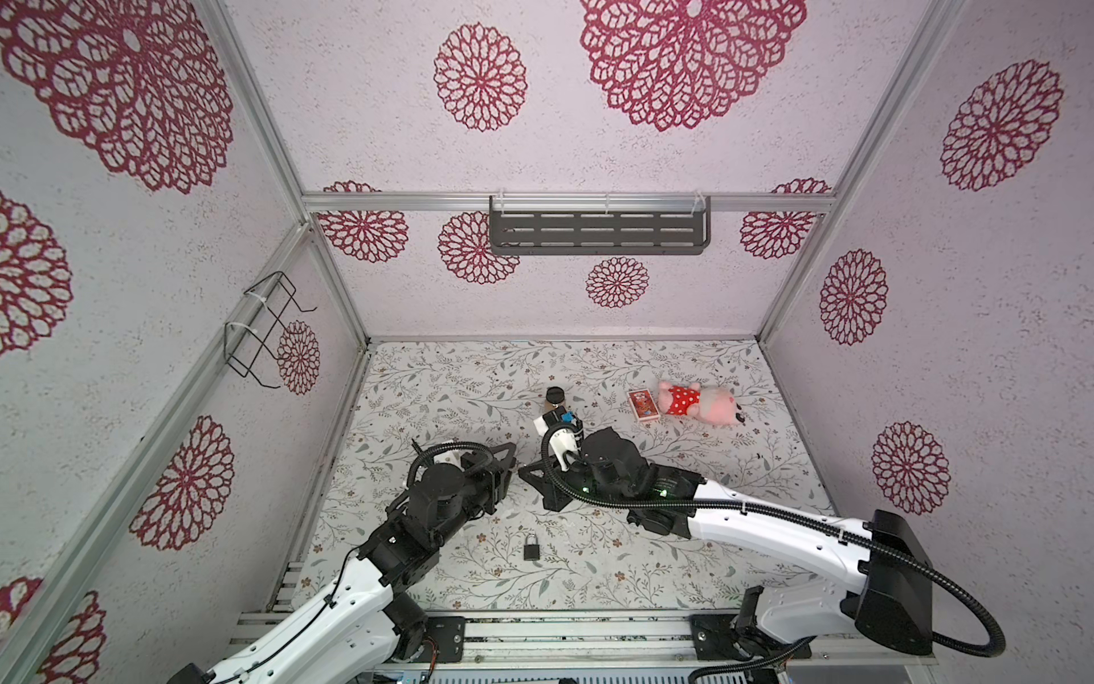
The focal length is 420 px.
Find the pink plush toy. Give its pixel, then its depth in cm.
(717, 406), 100.8 cm
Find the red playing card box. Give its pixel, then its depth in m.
(642, 402), 1.070 m
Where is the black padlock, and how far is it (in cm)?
(530, 552), 85.0 cm
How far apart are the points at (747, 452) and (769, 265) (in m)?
0.493
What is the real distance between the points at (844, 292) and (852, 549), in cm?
74.3
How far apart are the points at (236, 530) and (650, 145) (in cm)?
109.4
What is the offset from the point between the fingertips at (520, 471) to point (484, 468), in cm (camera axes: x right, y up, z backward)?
-5.1, 2.0, 6.7
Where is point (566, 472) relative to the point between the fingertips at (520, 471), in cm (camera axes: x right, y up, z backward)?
7.3, 1.6, 7.8
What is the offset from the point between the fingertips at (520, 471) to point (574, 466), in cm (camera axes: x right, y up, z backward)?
8.6, 2.4, 7.6
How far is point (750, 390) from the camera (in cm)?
112.1
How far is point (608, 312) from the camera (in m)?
1.225
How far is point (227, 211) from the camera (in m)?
0.750
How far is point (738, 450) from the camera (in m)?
1.010
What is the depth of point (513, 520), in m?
0.896
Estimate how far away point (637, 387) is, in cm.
112.8
